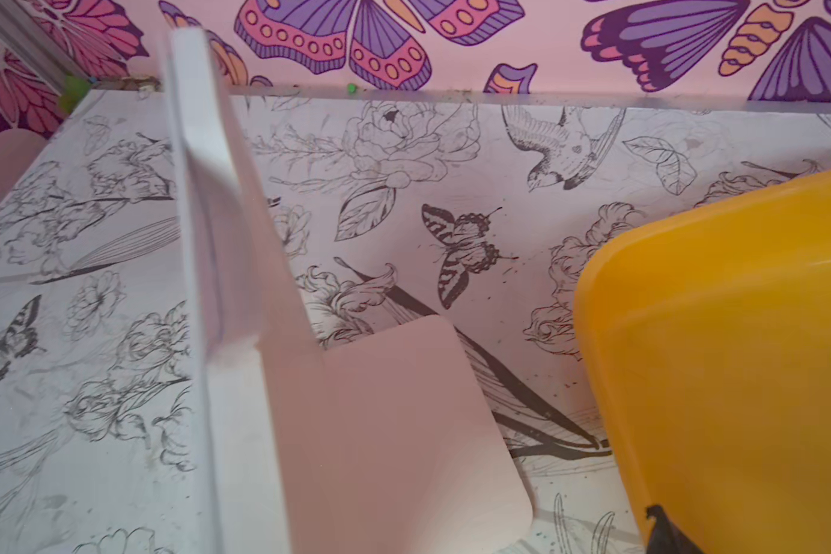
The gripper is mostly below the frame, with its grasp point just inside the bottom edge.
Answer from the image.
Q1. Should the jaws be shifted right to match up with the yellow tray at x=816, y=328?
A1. yes

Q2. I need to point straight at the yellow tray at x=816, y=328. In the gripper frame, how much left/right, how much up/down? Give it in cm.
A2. right by 22.0, down by 3.1

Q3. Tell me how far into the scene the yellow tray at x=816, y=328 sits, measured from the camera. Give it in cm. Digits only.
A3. 25.4

